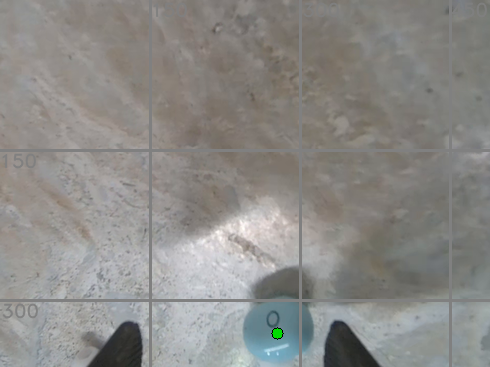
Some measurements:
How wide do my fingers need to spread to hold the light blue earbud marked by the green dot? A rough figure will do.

Approx. 2 centimetres.

